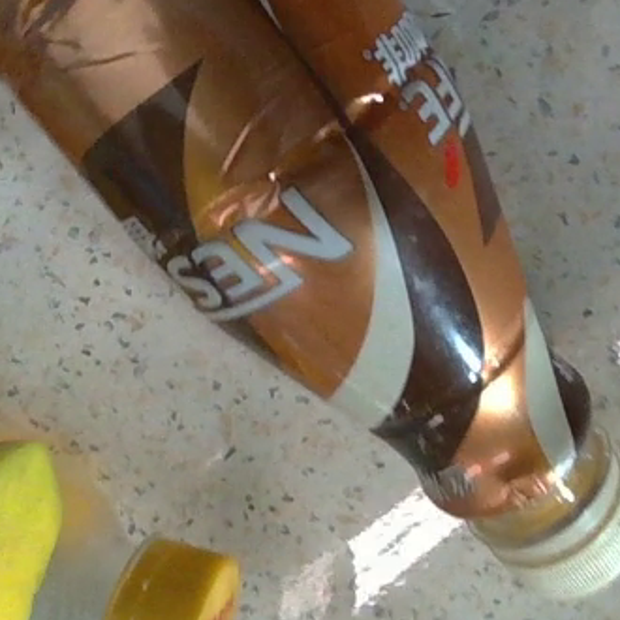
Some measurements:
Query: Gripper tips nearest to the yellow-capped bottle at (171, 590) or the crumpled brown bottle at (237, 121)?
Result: the crumpled brown bottle
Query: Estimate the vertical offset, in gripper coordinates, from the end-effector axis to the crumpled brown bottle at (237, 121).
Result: up by 3.9 cm
